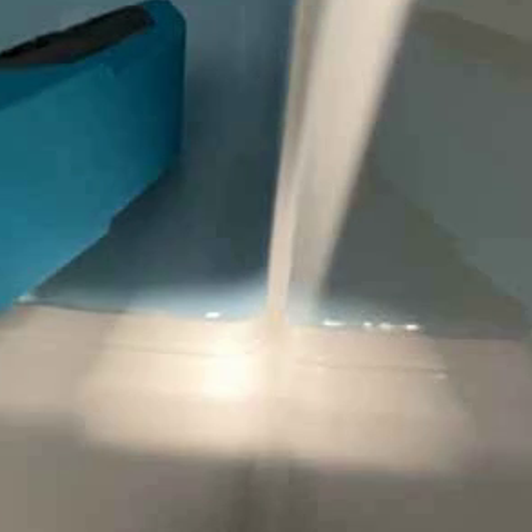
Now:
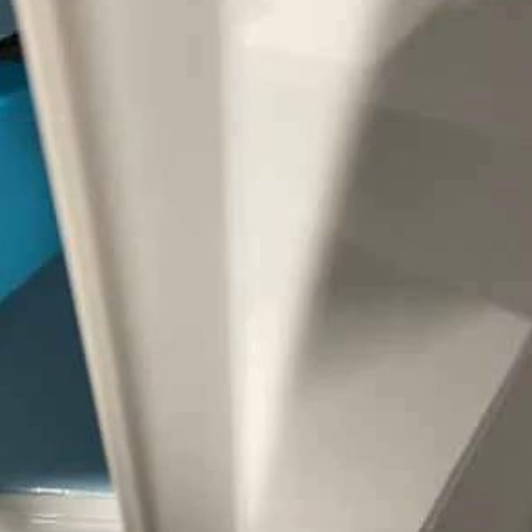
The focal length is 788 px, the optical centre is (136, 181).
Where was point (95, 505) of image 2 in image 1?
[106, 321]
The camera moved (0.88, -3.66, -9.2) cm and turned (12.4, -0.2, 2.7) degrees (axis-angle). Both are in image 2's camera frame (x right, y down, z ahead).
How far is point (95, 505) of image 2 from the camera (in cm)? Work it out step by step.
Same point in image 1: (106, 321)
Lens distortion: small
Corrected for the turn = (106, 321) rotated by (-12.4, 0.2, -2.7) degrees = (118, 508)
Shift in x = 118 − 95 = 23 px
Pixels from centre = 118 − 136 = -18 px
Depth = (focal length × move right − pixels from centre × move ahead) ÷ shift = (788 × 0.88 − (-18) × (-9.2)) ÷ 23 = (693.44 − 165.6) ÷ 23 = 527.84 ÷ 23 = 22.9 cm
